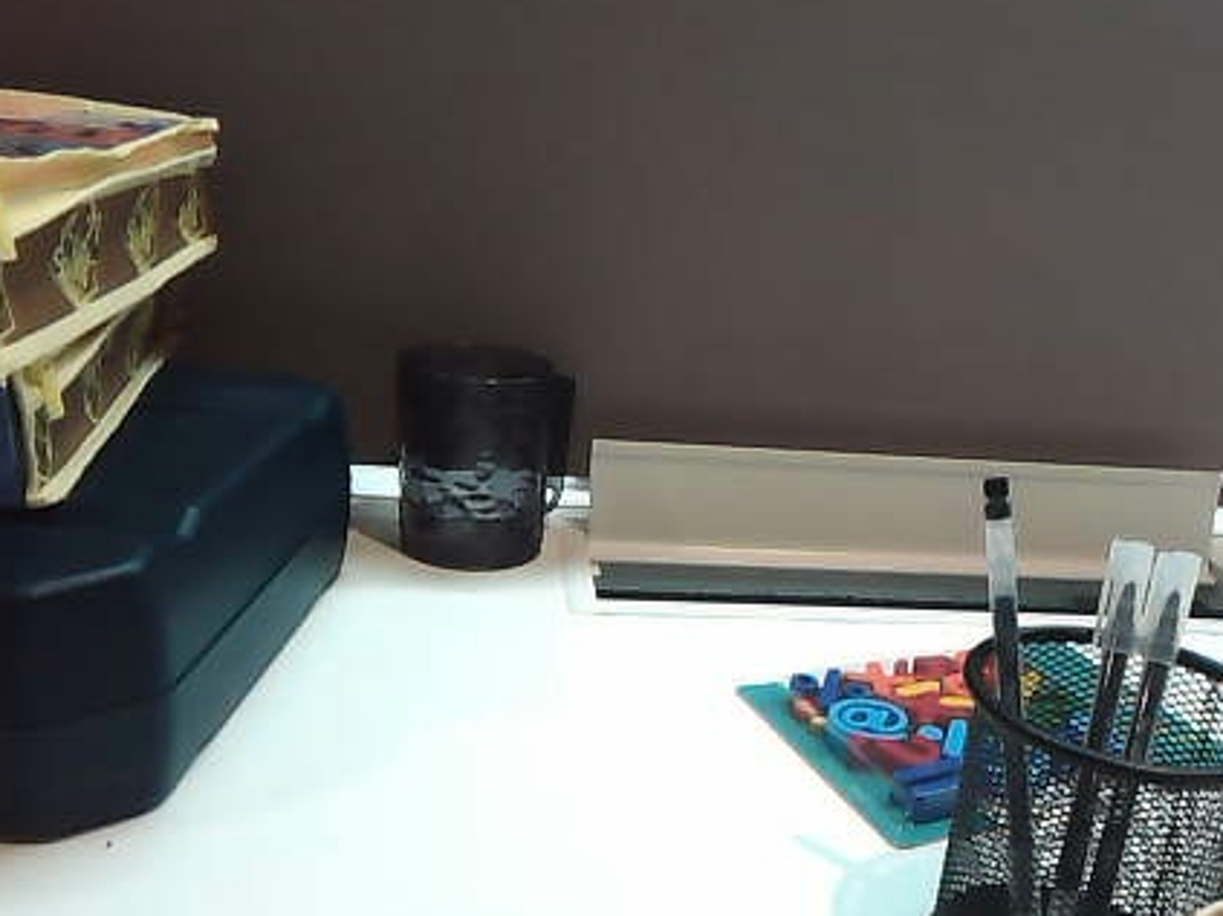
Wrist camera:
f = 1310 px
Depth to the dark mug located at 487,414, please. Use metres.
0.637 metres.
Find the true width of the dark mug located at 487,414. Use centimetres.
8.5 centimetres.
